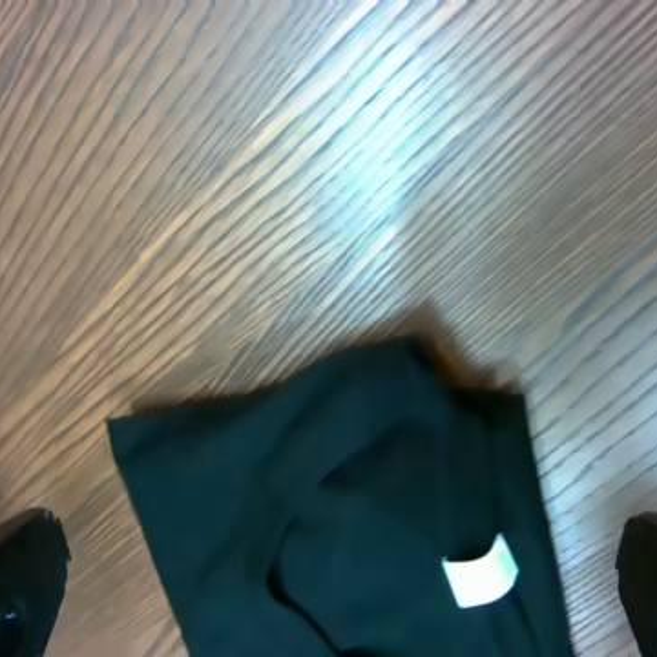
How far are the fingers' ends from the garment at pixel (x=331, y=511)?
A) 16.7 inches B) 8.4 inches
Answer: B
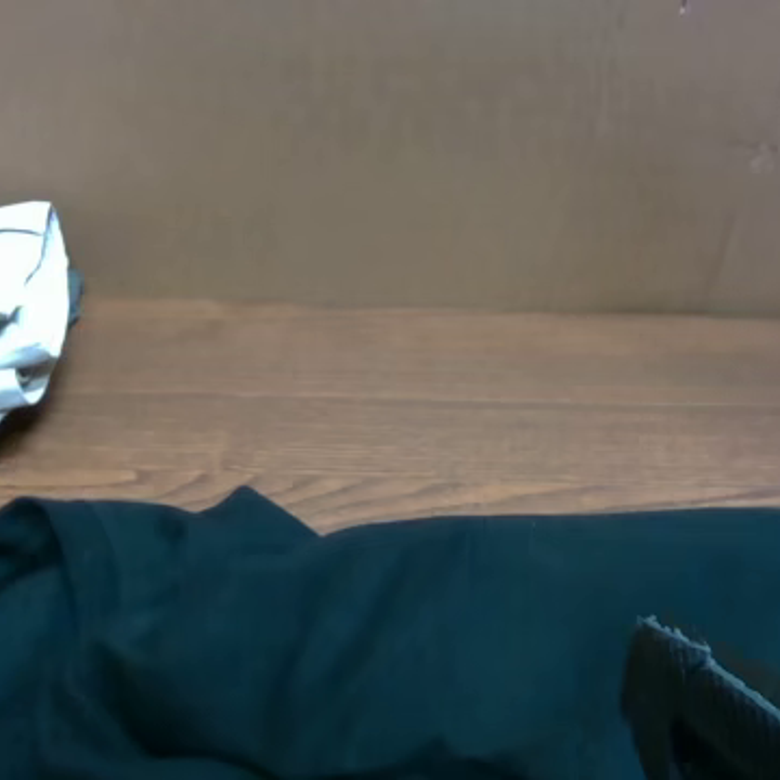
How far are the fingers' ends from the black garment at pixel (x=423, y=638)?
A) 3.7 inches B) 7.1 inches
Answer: B
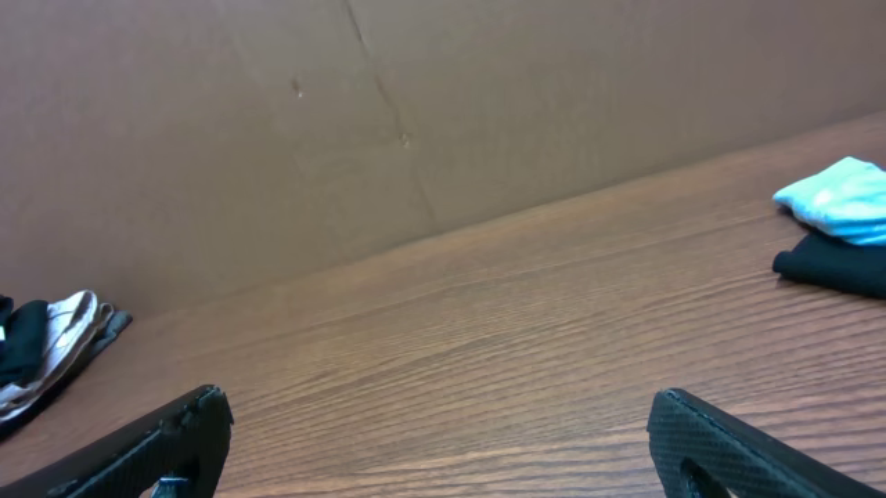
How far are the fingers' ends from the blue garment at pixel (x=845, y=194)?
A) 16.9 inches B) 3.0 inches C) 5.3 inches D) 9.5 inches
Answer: A
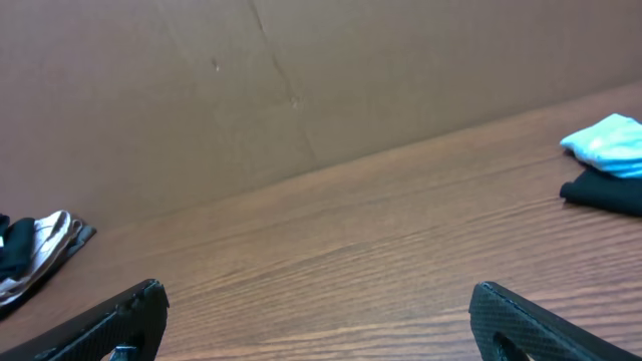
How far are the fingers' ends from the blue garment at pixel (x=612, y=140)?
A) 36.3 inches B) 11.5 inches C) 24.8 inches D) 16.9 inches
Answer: D
